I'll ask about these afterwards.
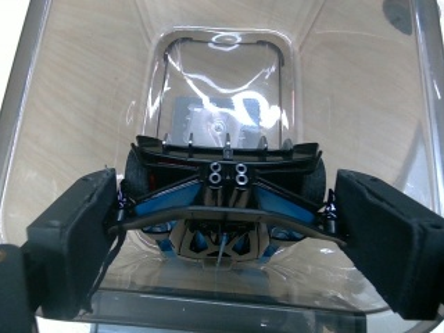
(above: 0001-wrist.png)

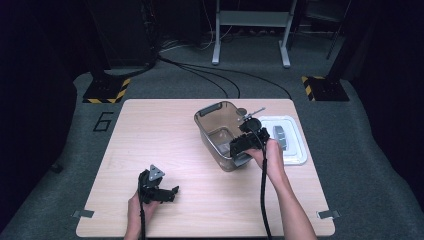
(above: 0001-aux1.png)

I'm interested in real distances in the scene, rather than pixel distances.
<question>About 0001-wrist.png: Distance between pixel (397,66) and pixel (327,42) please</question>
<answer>62 mm.</answer>
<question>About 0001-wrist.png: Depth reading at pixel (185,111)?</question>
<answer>251 mm.</answer>
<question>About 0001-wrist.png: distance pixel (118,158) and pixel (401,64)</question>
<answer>253 mm.</answer>
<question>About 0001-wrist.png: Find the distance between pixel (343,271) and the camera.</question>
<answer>221 mm.</answer>
